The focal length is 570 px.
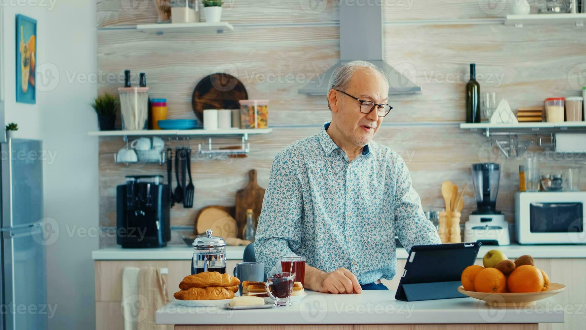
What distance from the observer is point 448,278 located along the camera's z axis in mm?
1671

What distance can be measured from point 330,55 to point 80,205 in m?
1.91

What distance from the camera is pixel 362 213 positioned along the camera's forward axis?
213 cm

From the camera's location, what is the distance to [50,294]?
3.77 metres

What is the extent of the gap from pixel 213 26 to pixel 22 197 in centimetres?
149

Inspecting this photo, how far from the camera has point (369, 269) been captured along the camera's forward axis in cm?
210

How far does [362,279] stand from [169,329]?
63.9 inches

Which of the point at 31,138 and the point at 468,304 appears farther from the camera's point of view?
the point at 31,138

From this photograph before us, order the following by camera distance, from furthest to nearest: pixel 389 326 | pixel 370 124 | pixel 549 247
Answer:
1. pixel 549 247
2. pixel 370 124
3. pixel 389 326

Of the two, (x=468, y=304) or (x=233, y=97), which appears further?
(x=233, y=97)

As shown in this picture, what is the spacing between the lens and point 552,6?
346 cm

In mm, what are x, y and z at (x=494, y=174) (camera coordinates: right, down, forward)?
(1215, 60, 3455)

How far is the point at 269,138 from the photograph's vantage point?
3.71 meters

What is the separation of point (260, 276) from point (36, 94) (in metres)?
2.59

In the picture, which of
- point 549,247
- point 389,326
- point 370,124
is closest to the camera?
point 389,326

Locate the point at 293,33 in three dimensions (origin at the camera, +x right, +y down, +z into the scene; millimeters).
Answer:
(3, -848, 3695)

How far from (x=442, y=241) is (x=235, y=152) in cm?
138

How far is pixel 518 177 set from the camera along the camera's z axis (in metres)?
3.62

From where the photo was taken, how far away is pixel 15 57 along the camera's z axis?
344cm

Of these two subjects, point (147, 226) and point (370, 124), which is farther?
point (147, 226)

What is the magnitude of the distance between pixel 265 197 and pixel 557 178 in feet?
7.03

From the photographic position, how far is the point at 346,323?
1.47 meters

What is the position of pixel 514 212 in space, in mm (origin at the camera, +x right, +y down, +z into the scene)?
(1387, 299, 3598)
